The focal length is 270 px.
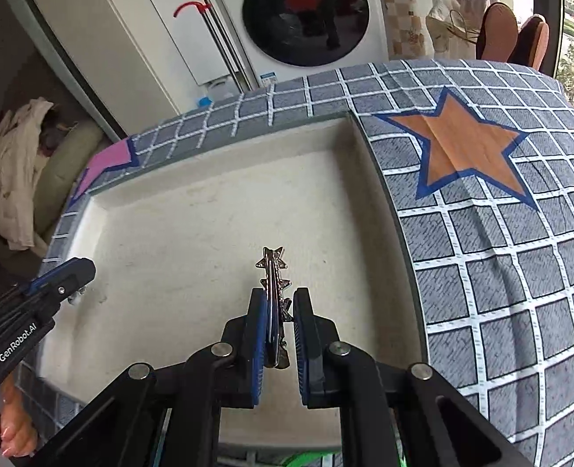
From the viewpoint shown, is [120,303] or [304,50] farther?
[304,50]

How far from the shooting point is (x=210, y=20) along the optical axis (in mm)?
649

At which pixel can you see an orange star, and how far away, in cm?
(464, 153), 17.9 cm

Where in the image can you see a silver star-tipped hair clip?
(272,276)

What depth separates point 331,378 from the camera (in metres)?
0.067

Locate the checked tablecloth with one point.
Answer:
[526, 281]

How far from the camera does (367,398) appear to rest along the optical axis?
5.5 cm

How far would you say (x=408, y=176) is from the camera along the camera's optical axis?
183 millimetres

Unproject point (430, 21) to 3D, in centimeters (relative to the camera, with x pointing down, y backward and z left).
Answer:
(-63.0, -53.5, -43.9)

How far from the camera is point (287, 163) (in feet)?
0.722

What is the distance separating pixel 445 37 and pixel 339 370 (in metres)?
0.931

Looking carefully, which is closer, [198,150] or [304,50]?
[198,150]

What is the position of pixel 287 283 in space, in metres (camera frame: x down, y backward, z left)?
(0.025, -0.135, 0.000)

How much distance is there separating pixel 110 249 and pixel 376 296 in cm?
24.3

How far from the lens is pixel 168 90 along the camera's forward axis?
0.805 m

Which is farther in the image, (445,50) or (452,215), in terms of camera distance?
(445,50)

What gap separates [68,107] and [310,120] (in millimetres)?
1192

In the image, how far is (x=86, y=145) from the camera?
0.787 metres

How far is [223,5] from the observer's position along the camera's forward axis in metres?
0.734

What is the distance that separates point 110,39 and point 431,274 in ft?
3.306
